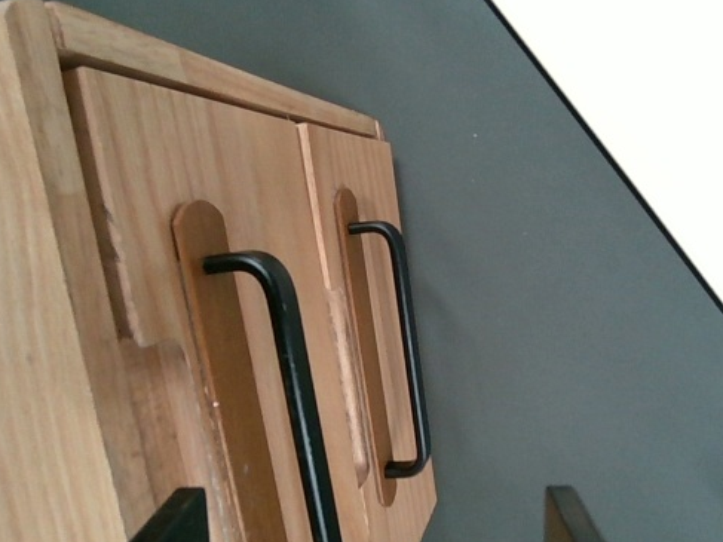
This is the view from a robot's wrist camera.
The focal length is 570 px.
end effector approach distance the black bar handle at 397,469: 213 millimeters
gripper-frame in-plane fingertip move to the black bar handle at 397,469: right by 2 millimeters / down by 86 millimeters
